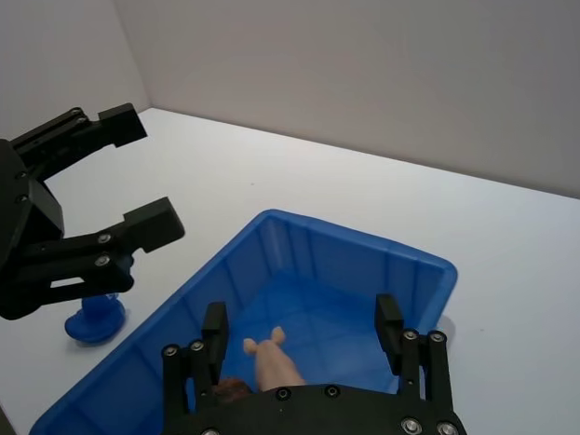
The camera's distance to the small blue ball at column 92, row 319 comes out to 33.7cm.
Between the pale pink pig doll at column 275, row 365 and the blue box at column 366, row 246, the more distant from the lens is the blue box.
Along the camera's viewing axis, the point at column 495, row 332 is 29.5cm out.
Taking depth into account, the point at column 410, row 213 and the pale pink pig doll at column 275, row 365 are 25.5cm apart.
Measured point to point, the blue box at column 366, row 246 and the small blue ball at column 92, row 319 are 25.7cm apart.
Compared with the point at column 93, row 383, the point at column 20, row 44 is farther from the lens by 38.0cm.
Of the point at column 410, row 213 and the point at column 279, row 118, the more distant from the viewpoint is the point at column 279, row 118.
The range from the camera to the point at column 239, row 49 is 57.8cm.
